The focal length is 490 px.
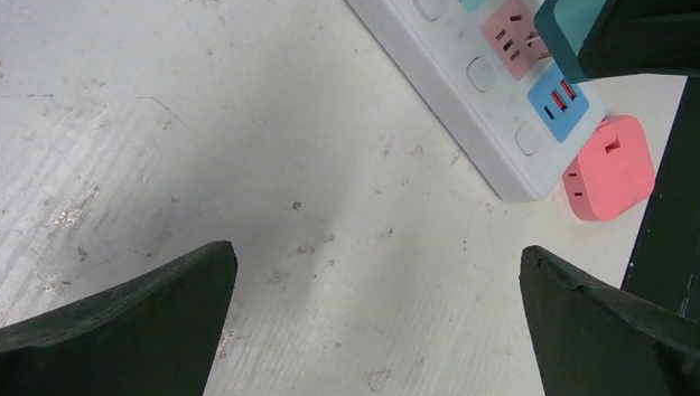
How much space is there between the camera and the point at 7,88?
186mm

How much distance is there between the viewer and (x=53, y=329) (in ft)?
0.280

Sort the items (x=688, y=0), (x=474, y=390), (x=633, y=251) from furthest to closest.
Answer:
(x=633, y=251) > (x=474, y=390) > (x=688, y=0)

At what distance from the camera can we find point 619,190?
0.287m

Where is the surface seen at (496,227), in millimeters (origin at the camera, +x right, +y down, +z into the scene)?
(84, 17, 270)

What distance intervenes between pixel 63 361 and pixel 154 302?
27 millimetres

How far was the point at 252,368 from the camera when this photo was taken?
21.7cm

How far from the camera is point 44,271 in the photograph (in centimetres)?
18.9

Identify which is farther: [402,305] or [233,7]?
[402,305]

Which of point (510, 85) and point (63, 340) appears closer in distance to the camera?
point (63, 340)

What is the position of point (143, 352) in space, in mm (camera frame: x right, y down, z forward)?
(-41, 31, 101)

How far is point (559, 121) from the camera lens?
24.9 cm

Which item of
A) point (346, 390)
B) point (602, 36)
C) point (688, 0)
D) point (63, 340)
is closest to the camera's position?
point (63, 340)

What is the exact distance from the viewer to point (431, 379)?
25.1cm

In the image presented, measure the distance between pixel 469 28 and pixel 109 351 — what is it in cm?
20.4

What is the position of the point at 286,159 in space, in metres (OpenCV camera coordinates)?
(-0.028, -0.018, 0.225)

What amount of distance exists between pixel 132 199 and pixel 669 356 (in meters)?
0.190

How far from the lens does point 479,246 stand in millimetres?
265

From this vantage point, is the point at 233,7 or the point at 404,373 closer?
the point at 233,7

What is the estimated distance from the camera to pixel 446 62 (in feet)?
0.734

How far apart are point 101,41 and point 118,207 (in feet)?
0.214

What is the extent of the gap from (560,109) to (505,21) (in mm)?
55

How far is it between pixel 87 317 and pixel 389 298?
168mm
